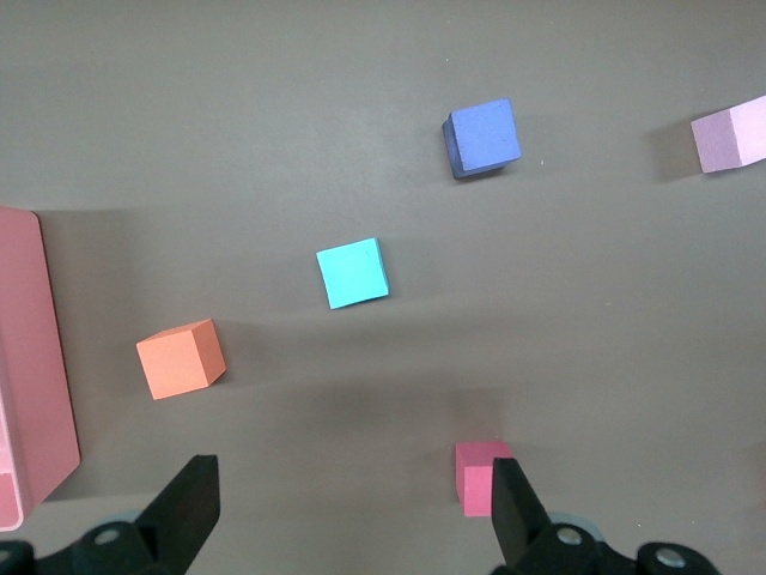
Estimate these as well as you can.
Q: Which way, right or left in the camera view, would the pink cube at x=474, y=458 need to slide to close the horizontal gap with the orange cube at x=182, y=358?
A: left
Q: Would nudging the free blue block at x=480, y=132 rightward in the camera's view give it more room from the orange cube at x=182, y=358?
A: yes
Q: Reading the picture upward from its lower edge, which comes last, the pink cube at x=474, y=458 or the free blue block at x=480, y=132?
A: the free blue block
